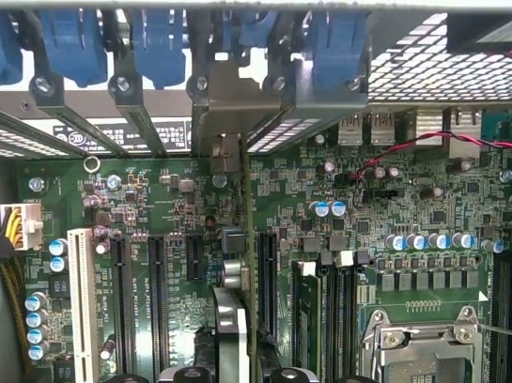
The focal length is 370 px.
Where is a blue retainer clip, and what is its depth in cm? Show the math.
Location: (154, 42)
Edges: (133, 50), (182, 47)
Size in pixels = √((182 - 133)² + (50 - 47)²) = 49 px
Real size ≈ 1.1 cm
Distance from the camera = focal length × real size / size in pixels = 370 × 1.1 / 49 = 8.3 cm
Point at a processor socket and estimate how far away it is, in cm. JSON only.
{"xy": [422, 360], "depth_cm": 21.9}
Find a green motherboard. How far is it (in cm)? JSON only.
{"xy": [169, 188], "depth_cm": 20.6}
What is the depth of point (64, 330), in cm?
20.7
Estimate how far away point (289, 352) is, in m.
0.22
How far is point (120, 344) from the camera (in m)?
0.21
